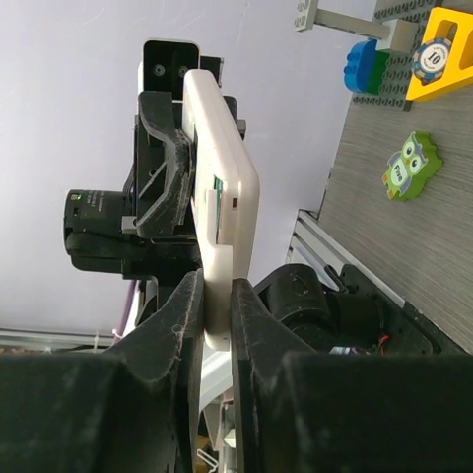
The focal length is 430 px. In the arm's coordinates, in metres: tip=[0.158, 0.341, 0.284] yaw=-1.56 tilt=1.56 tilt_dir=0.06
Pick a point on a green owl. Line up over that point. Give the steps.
Green owl: at (416, 163)
Spot straight below the gripper: right of the picture
Gap right in the picture: about -0.122 m
Gap up in the picture: about 0.252 m
Picture right, in the arm's axes = (cos(yaw), sin(yaw)) = (cos(-1.56), sin(-1.56)) = (0.011, -1.000)
Picture up, in the arm's axes = (-sin(yaw), cos(yaw)) = (1.000, 0.011)
Move = gap right * picture right + gap up * picture up = -0.122 * (0.011, -1.000) + 0.252 * (1.000, 0.011) = (0.251, 0.125) m
Goal = tip + move = (0.158, 0.341) + (0.251, 0.125) = (0.409, 0.466) m
Distance to move = sqrt(0.251^2 + 0.125^2) = 0.280 m
Already lined up (within 0.02 m)? 0.280 >= 0.02, so no
